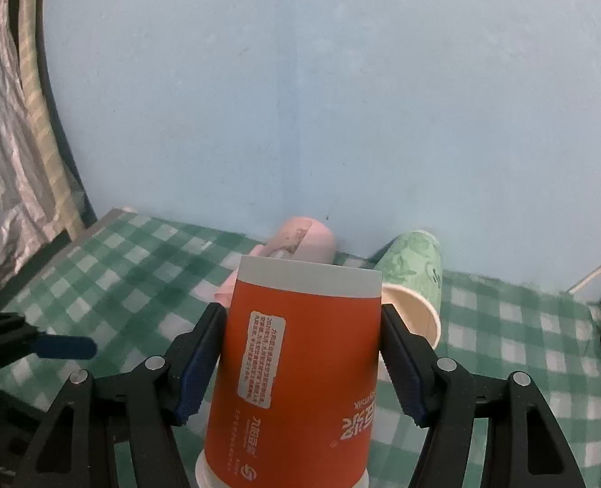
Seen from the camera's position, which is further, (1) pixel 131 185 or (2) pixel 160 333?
(1) pixel 131 185

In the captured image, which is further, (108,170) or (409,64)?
(108,170)

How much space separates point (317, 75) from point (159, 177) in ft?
0.920

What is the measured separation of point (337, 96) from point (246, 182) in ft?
0.507

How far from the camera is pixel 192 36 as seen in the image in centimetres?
23.9

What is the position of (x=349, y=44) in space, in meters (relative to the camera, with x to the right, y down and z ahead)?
(0.045, -0.186, 0.209)

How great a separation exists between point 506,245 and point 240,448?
13.15 inches

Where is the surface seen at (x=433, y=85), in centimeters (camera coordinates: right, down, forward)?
(12.3, -14.6, 20.6)

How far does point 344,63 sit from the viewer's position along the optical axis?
0.221 meters

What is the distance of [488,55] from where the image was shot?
0.166 metres

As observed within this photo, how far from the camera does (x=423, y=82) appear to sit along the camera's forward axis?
0.682 ft

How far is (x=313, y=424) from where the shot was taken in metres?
0.075

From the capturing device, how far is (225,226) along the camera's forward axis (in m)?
0.389

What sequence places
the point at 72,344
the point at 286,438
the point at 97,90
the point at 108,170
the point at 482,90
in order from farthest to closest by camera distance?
the point at 108,170
the point at 97,90
the point at 482,90
the point at 72,344
the point at 286,438

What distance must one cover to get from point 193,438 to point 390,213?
11.53 inches

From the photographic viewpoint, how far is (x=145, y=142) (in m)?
0.349

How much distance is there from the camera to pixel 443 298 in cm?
28.6

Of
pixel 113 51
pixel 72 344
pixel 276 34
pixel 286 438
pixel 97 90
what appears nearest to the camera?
pixel 286 438

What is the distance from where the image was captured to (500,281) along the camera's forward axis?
0.293 m

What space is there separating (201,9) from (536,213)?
0.444 metres

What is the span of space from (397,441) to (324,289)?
6.95 inches

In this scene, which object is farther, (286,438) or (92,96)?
(92,96)

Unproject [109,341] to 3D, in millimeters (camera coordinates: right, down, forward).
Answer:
(-200, 103, 230)
